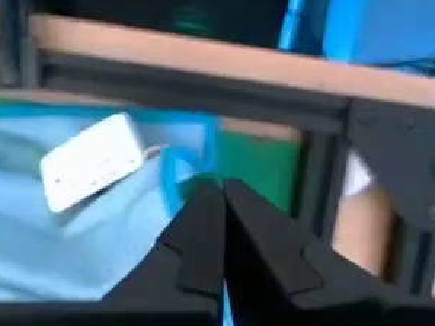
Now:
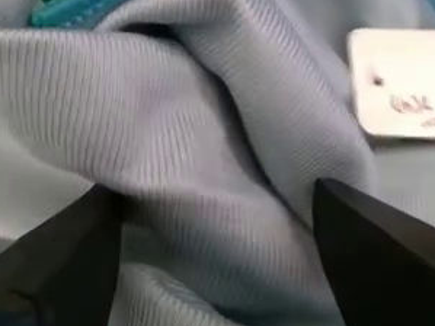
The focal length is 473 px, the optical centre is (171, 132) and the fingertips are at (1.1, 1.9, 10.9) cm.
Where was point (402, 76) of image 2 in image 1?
[67, 170]
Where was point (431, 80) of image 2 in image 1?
[83, 163]
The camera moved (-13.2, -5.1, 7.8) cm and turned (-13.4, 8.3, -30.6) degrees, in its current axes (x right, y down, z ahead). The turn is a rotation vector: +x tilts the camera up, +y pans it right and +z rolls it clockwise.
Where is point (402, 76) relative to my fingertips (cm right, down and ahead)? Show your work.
Match in image 1: (67, 170)
Lens distortion: small
Without the rotation = (67, 170) rotated by (13.4, -8.3, 30.6) degrees = (17, -18)
Disparity in x = 17 - 402 = -385 px
Pixels from centre = 17 - 171 = -154 px
Depth = (focal length * move right - pixels from centre * move ahead) / disparity = (473 * (-13.2) - (-154) * 7.8) / (-385) = (-6243.6 - (-1201.2)) / (-385) = -5042.4 / (-385) = 13.1 cm
Right of the camera = (x - centre x) * depth / focal length = (402 - 171) * 13.1 / 473 = 6.4 cm
Down from the camera = (y - centre y) * depth / focal length = (76 - 132) * 13.1 / 473 = -1.6 cm
Offset = (right, down, depth) - fingertips = (6.4, -1.6, 13.1) - (1.1, 1.9, 10.9) = (5.3, -3.5, 2.2) cm
Between the fingers? no
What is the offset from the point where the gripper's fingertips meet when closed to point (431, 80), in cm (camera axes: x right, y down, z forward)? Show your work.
Match in image 1: (83, 163)
Lens distortion: small
Without the rotation = (83, 163) rotated by (13.4, -8.3, 30.6) degrees = (36, -16)
Disparity in x = 36 - 431 = -395 px
Pixels from centre = 36 - 171 = -135 px
Depth = (focal length * move right - pixels from centre * move ahead) / disparity = (473 * (-13.2) - (-135) * 7.8) / (-395) = (-6243.6 - (-1053)) / (-395) = -5190.6 / (-395) = 13.1 cm
Right of the camera = (x - centre x) * depth / focal length = (431 - 171) * 13.1 / 473 = 7.2 cm
Down from the camera = (y - centre y) * depth / focal length = (80 - 132) * 13.1 / 473 = -1.4 cm
Offset = (right, down, depth) - fingertips = (7.2, -1.4, 13.1) - (1.1, 1.9, 10.9) = (6.1, -3.3, 2.2) cm
Between the fingers? no
